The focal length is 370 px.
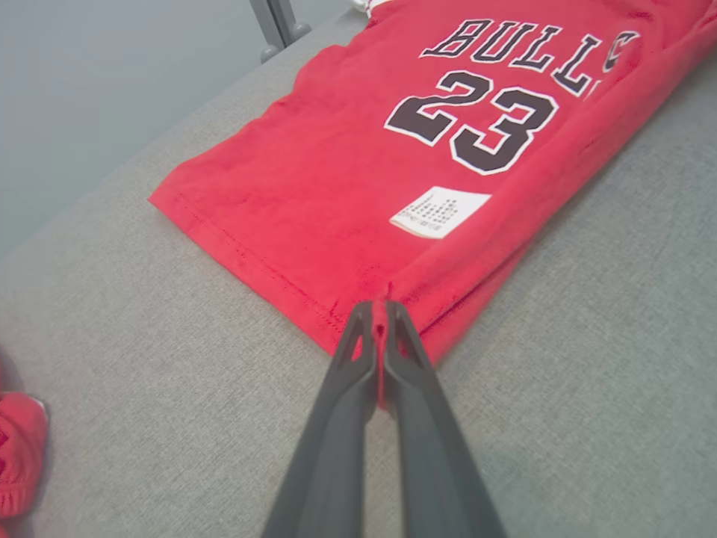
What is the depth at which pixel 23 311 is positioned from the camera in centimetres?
26.0

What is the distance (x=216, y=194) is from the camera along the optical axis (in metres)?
0.25

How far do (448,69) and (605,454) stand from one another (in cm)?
25.6

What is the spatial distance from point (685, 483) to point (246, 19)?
0.72 metres

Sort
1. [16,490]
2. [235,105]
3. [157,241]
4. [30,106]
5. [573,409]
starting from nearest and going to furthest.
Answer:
[573,409] < [16,490] < [157,241] < [235,105] < [30,106]

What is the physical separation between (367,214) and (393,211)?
1.5 cm

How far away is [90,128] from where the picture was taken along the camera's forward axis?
0.52m

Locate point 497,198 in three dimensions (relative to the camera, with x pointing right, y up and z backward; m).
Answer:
(0.069, 0.035, -0.176)

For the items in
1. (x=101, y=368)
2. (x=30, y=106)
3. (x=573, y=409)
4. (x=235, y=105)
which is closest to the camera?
(x=573, y=409)

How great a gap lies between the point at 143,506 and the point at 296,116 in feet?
0.83

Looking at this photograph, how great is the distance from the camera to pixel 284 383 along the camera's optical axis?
0.18 metres

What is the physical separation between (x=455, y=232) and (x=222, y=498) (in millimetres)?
162

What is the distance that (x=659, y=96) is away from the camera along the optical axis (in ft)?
0.68

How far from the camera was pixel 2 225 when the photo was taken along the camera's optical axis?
19.71 inches

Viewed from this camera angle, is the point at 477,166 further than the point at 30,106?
No

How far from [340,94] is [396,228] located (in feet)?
0.42

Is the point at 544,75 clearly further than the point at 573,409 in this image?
Yes

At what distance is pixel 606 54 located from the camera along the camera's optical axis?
237 mm

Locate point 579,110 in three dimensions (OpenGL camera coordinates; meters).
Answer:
(0.137, 0.098, -0.217)

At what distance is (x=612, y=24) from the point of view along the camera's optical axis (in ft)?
0.83

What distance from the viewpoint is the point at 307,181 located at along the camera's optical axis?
0.24 metres

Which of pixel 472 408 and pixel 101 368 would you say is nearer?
pixel 472 408

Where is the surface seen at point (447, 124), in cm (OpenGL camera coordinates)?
(5.7, 9.3, -23.3)
